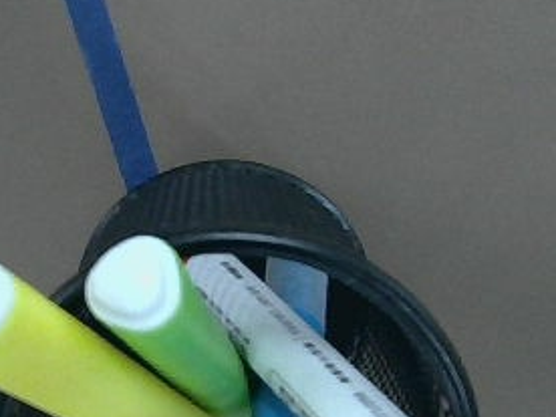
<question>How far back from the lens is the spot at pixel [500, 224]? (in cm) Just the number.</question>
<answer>26.0</answer>
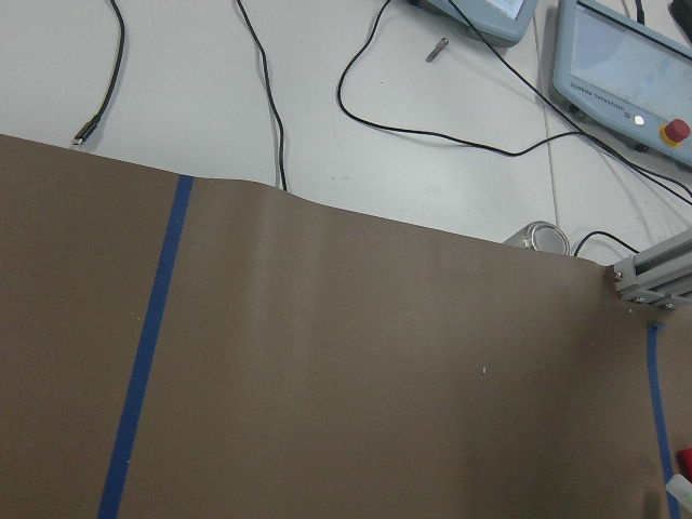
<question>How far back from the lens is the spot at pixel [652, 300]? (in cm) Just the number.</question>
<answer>43.3</answer>
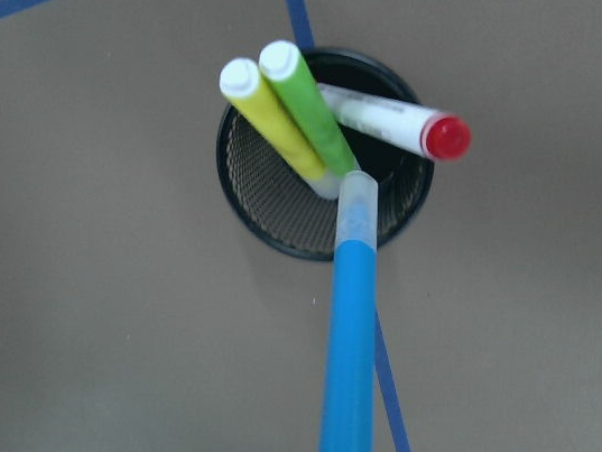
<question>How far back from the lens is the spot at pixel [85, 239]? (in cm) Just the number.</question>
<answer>35.6</answer>
